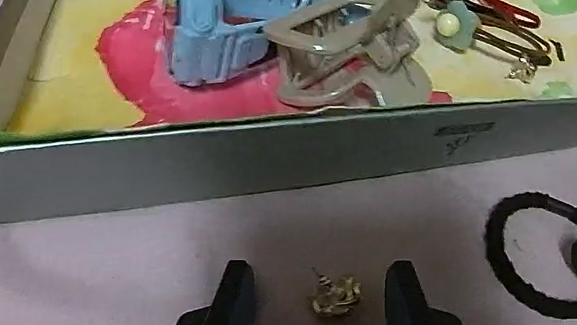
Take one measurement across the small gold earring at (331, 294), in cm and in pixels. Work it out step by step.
Real size ≈ 1.5 cm
Opposite edges: (311, 291), (361, 300)
Size in pixels = √((361 − 311)² + (300 − 291)²) = 51 px
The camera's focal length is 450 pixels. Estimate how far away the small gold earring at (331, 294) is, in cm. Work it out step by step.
Distance = focal length × real size / size in pixels = 450 × 1.5 / 51 = 13.2 cm
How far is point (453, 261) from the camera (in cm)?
14.2
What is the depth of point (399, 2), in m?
0.152
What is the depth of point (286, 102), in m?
0.171
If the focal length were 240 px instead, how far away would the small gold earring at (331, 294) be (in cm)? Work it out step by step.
Distance = focal length × real size / size in pixels = 240 × 1.5 / 51 = 7.1 cm
